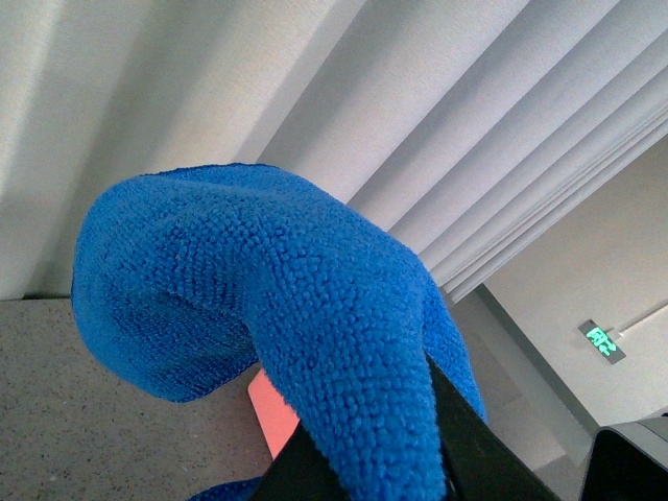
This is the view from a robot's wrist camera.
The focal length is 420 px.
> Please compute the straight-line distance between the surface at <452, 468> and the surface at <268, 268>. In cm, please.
4.4 cm.
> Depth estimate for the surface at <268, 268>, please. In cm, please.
7.7 cm.
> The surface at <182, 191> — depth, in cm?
10.1 cm.
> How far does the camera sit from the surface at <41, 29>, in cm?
23.5 cm.
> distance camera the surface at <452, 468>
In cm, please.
6.0 cm.
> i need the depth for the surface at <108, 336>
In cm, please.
10.9 cm.
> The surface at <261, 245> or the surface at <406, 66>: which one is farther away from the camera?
The surface at <406, 66>.
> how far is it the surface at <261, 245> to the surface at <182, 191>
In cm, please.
3.4 cm.
